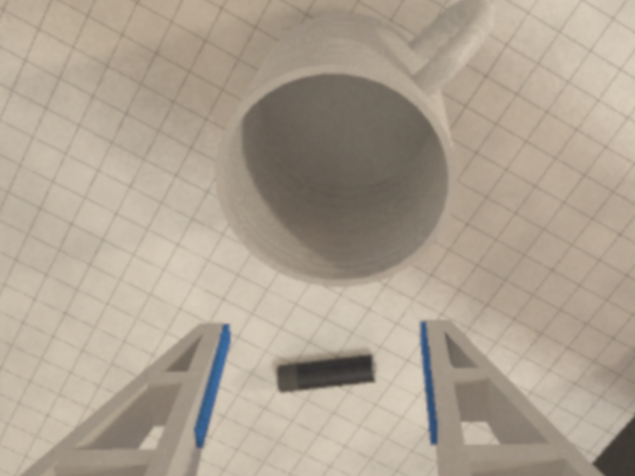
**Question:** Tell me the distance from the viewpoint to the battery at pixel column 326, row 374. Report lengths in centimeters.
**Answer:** about 40.5 cm

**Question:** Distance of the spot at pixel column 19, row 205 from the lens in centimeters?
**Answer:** about 39.0 cm

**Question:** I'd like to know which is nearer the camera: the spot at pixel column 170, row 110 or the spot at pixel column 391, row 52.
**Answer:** the spot at pixel column 391, row 52

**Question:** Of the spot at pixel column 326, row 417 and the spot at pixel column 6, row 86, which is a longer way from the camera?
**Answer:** the spot at pixel column 326, row 417

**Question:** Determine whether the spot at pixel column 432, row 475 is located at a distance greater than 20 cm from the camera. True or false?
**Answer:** true

